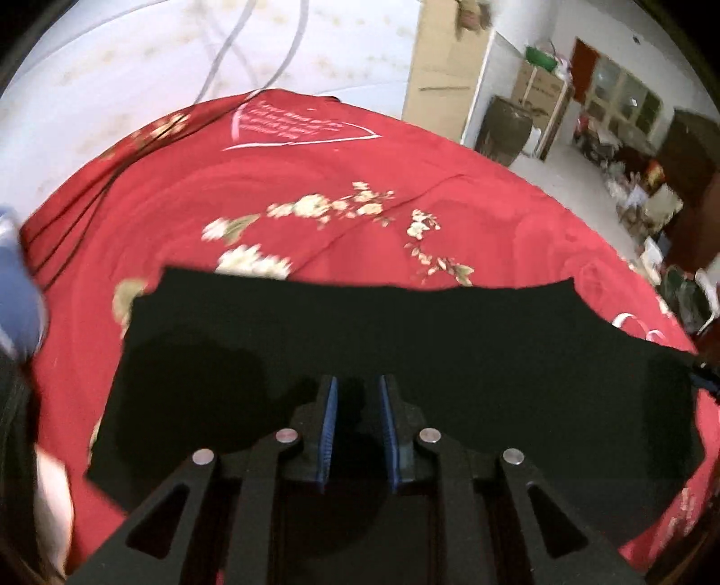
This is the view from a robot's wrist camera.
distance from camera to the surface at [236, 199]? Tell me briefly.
218 millimetres from the camera.
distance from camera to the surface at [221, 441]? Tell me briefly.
119 millimetres from the camera.
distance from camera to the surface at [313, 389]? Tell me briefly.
141 millimetres from the camera.
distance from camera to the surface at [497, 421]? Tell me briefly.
136 millimetres from the camera.
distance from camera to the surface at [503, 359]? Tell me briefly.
154 millimetres from the camera.
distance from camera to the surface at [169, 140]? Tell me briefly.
250 millimetres from the camera.
